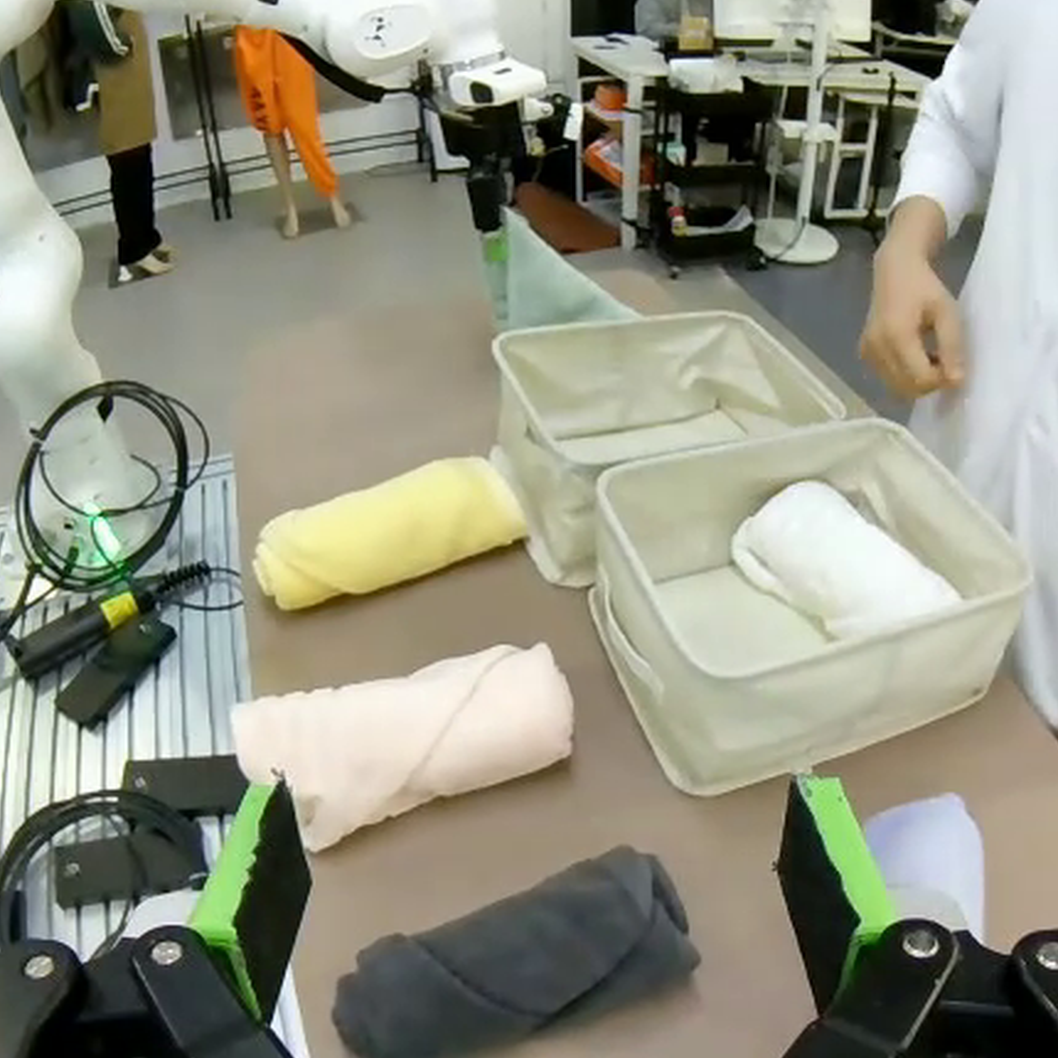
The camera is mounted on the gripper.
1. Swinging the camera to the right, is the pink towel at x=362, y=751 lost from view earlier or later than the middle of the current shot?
Earlier.
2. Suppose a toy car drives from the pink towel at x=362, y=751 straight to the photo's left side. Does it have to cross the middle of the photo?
No.
